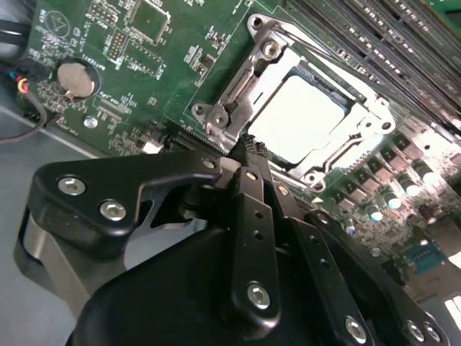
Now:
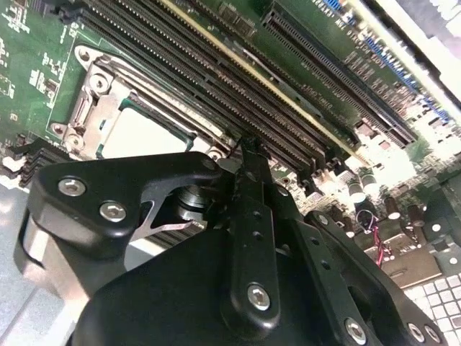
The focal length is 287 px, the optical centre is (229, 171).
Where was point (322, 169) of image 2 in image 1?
out of view
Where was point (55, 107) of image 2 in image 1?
[202, 86]
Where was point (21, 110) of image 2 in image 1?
[163, 92]
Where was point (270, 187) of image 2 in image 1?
on the gripper
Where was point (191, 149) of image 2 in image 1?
[346, 116]
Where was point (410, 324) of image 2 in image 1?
on the gripper
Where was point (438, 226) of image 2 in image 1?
out of view
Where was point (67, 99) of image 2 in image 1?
[219, 76]
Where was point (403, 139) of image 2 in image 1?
out of view
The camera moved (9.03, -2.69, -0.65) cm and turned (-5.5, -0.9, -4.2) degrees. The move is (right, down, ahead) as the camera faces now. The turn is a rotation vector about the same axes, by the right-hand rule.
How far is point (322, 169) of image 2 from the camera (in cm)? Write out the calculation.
Match in image 1: out of view, so can't triangulate
Estimated depth ≈ 14.8 cm
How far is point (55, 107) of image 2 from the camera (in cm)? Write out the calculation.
Match in image 1: (202, 86)
Lens distortion: small
With the camera's turn undone = (202, 86) rotated by (5.5, 0.9, 4.2) degrees = (213, 54)
Shift in x = 213 - 55 = 158 px
Pixels from centre = 213 - 229 = -16 px
Depth = (focal length × move right - pixels from centre × move ahead) / shift = (287 × 9.03 - (-16) × (-0.65)) / 158 = (2591.61 - 10.4) / 158 = 2581.21 / 158 = 16.3 cm
